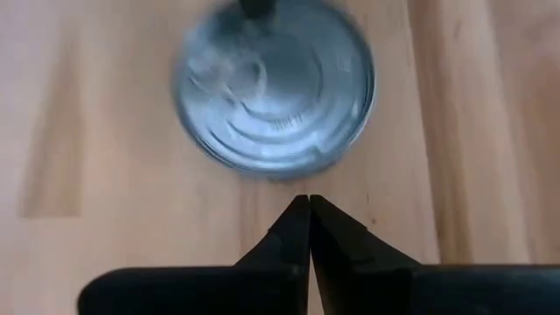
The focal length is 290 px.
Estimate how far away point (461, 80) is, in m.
0.15
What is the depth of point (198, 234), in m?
0.15
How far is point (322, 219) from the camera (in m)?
0.08
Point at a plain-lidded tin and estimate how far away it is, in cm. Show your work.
Position in the image: (275, 78)
Edges: (175, 97), (373, 82)
Size in pixels = sqrt((373 - 175)**2 + (97 - 82)**2) = 199 px
True size ~ 9.0 cm
Depth = focal length * true size / size in pixels = 290 * 9.0 / 199 = 13.1 cm
